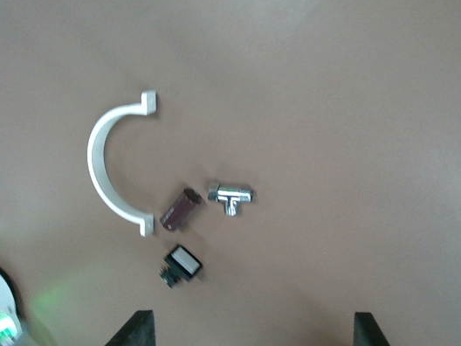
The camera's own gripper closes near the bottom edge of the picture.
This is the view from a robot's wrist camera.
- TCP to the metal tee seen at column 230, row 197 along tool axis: 28.9 cm.
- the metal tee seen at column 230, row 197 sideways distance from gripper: 4.9 cm left.
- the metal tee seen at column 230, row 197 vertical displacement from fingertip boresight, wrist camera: 4.5 cm up.
